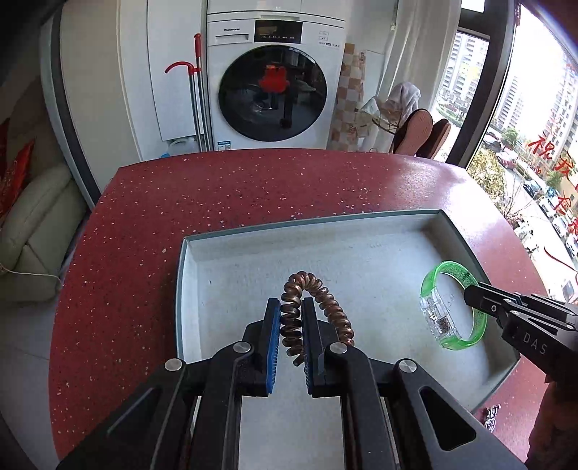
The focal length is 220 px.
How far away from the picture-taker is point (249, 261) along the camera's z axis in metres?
0.201

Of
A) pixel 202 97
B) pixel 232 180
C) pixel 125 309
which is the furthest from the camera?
pixel 202 97

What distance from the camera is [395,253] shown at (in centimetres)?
22.1

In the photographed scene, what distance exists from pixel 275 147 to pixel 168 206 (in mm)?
938

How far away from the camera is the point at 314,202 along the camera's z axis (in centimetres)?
26.6

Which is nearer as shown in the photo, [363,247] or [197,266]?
[197,266]

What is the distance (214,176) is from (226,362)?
27.1 cm

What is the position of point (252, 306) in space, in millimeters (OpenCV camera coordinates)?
(-32, 48, 176)

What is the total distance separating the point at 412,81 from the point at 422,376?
3.778ft

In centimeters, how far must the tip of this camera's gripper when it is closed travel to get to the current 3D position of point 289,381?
6.3

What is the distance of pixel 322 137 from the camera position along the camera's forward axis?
111.0 centimetres

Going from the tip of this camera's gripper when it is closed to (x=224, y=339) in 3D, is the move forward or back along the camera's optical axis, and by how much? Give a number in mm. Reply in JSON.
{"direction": "forward", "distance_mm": 26}

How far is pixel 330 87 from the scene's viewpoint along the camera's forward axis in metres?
0.861

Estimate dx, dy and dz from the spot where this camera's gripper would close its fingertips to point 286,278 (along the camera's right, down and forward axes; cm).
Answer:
(-0.4, -0.8, 6.3)

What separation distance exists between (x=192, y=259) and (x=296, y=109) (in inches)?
39.20

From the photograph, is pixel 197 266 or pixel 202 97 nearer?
pixel 197 266

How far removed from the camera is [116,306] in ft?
0.529

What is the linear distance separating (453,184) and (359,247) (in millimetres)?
313

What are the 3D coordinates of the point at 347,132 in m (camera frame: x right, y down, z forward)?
(0.313, -0.638, 1.103)

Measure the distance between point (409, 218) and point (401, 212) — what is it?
1.8 cm

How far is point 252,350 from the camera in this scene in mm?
77

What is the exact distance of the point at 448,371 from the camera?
5.63 inches

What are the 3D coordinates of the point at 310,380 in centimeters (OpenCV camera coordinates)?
(0.7, 4.7, 6.8)

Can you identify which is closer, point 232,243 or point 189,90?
point 232,243

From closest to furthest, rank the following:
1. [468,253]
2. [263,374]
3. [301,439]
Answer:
1. [263,374]
2. [301,439]
3. [468,253]

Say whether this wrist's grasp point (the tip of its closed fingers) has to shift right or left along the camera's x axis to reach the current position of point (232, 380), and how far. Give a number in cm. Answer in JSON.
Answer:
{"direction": "left", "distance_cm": 1.9}

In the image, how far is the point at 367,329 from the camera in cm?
16.9
